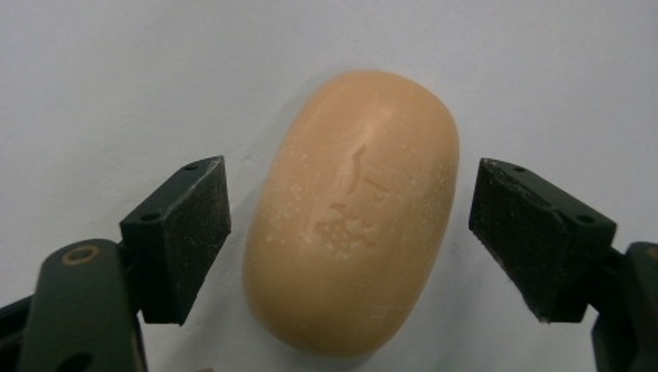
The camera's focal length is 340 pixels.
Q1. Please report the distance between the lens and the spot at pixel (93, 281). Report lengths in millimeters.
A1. 62 millimeters

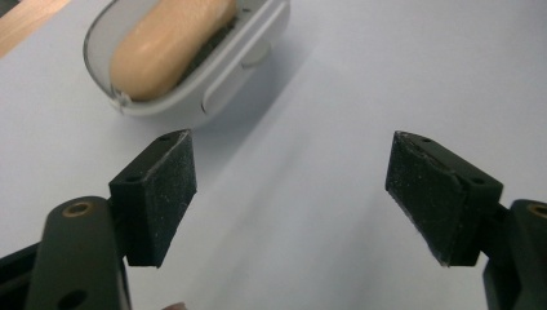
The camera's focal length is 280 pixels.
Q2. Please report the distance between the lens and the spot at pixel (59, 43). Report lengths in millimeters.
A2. 220 millimeters

